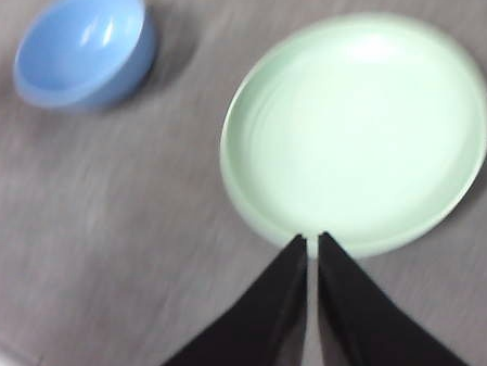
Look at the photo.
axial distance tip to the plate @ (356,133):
10in
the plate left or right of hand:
Right
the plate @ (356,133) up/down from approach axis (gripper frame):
Down by 3in
